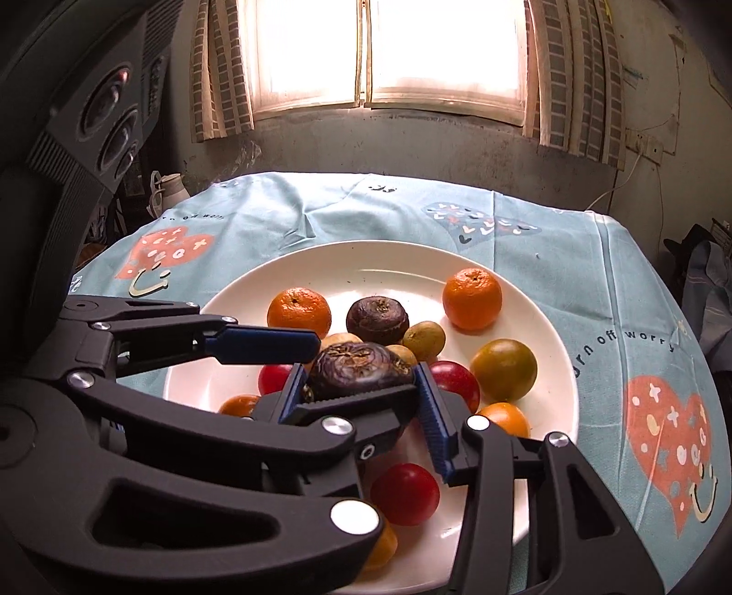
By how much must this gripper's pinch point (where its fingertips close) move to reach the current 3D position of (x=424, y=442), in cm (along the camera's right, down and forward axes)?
(3.3, 4.2, 0.8)

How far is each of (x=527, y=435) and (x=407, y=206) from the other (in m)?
0.310

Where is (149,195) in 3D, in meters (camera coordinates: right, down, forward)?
(-1.117, -0.544, 1.088)

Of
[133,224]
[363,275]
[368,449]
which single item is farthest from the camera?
[133,224]

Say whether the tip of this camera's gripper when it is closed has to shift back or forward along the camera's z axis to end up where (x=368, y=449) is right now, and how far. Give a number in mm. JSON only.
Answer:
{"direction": "back", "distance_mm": 62}

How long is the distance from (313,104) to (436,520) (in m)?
1.114

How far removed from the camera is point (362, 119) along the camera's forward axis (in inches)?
33.04

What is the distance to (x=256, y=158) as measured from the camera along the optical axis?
995 mm

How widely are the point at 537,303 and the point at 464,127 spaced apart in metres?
0.791

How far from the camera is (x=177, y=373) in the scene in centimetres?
14.2

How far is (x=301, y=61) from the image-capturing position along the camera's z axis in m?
0.800

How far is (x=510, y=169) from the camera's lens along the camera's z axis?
765 mm

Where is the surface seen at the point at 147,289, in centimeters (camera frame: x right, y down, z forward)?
(-24.2, -1.1, 25.0)

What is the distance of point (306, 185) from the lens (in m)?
0.483

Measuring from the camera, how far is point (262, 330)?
12.1 cm

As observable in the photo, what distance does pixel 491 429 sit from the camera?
69 mm

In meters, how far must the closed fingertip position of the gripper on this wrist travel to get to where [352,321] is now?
0.065

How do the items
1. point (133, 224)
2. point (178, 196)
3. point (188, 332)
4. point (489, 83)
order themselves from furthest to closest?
point (133, 224), point (178, 196), point (489, 83), point (188, 332)

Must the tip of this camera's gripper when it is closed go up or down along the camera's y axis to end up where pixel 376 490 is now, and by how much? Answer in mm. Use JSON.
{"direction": "down", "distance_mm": 46}

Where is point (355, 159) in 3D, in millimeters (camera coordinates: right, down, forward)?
(-25, -506, 940)

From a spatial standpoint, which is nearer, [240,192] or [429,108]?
[240,192]

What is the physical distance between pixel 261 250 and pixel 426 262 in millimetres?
181

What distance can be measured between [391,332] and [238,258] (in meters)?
0.201

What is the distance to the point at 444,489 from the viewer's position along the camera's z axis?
0.115 metres

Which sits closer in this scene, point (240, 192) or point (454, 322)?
point (454, 322)

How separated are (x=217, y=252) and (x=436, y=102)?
0.820m

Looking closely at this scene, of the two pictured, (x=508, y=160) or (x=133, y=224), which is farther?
(x=133, y=224)
